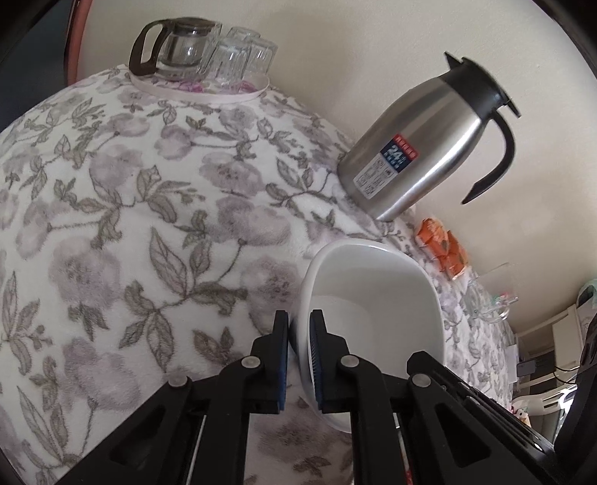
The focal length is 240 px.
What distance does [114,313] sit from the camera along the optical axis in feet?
0.415

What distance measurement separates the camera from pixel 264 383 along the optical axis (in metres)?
0.067

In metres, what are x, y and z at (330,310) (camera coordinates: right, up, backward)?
(0.025, -0.051, -0.170)

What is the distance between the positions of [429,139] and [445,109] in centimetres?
4.6

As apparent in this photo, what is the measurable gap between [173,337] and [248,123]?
0.960 ft

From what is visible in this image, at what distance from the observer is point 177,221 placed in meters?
0.181

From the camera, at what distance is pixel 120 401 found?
0.319ft

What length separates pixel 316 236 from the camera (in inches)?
9.26

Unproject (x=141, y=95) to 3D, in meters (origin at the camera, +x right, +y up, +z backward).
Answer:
(-0.230, 0.223, -0.237)

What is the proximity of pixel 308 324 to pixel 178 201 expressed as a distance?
16.2 cm

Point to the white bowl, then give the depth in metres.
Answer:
(373, 300), 0.173 metres

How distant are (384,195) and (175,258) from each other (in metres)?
0.263

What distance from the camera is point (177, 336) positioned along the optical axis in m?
0.144

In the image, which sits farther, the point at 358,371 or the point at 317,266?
the point at 317,266

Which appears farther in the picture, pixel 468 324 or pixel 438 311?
pixel 468 324

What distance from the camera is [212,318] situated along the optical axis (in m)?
0.164

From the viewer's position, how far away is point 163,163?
0.207 meters

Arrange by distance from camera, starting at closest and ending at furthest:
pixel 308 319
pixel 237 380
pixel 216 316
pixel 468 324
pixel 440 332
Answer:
pixel 237 380
pixel 308 319
pixel 440 332
pixel 216 316
pixel 468 324
